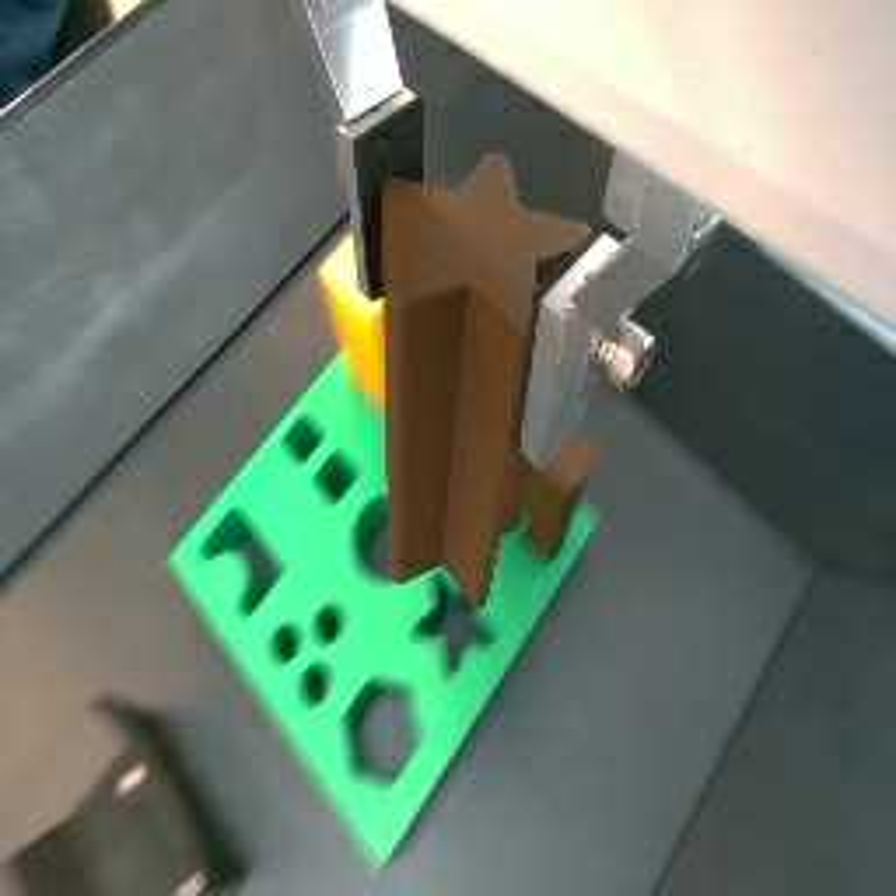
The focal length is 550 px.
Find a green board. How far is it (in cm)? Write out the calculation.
Pixel: (302, 589)
Edge pixels: (206, 514), (491, 691)
Apparent size = √((491 - 206)² + (691 - 514)²) = 335 px
True size ≈ 23.7 cm
Depth = focal length × true size / apparent size = 550 × 23.7 / 335 = 38.9 cm
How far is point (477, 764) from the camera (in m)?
0.398
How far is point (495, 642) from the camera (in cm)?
38.2
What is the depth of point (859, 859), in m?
0.303
